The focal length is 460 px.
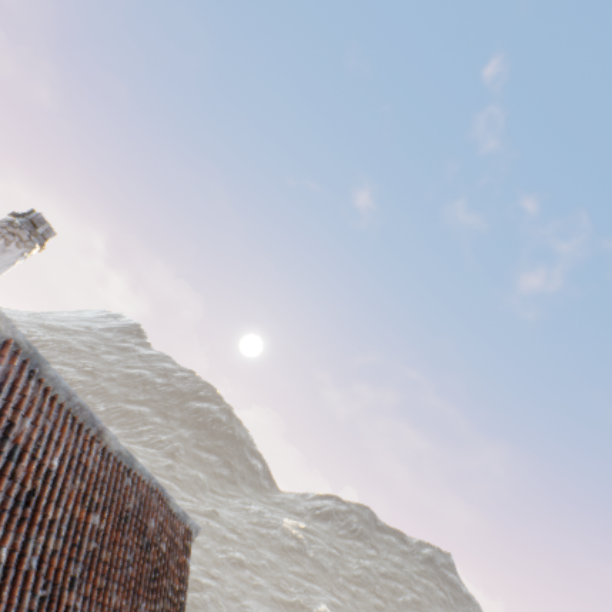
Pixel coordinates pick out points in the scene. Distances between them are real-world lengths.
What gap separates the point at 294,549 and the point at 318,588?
9.47 m

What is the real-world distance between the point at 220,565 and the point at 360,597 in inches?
1225

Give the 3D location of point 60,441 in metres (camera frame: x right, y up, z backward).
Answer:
(-3.68, -2.10, -7.07)

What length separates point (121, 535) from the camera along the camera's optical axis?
8276 mm

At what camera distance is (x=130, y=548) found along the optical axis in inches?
334

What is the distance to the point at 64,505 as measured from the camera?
692cm

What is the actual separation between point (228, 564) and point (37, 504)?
58543 millimetres

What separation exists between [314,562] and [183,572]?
74252 mm

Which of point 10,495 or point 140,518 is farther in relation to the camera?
point 140,518

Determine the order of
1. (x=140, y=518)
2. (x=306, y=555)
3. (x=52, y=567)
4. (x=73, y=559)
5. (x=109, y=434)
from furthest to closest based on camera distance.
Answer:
(x=306, y=555) → (x=140, y=518) → (x=109, y=434) → (x=73, y=559) → (x=52, y=567)

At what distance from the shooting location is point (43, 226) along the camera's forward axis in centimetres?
894

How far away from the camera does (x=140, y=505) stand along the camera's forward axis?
9.09 metres

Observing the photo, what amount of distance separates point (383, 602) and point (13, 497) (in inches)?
3394

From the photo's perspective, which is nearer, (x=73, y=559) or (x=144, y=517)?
(x=73, y=559)

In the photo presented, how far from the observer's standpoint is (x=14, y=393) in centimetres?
628

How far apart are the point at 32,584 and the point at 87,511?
5.00 feet

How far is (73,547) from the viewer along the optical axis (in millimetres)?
6876

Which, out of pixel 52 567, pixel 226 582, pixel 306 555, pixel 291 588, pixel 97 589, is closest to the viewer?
pixel 52 567

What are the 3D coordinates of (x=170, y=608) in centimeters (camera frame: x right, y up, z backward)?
(-289, -658, -961)

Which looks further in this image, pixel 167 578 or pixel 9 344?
pixel 167 578

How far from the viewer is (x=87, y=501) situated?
24.3 feet

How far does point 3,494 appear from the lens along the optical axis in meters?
5.85

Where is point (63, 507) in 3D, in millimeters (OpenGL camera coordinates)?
(-3594, -3048, -6897)
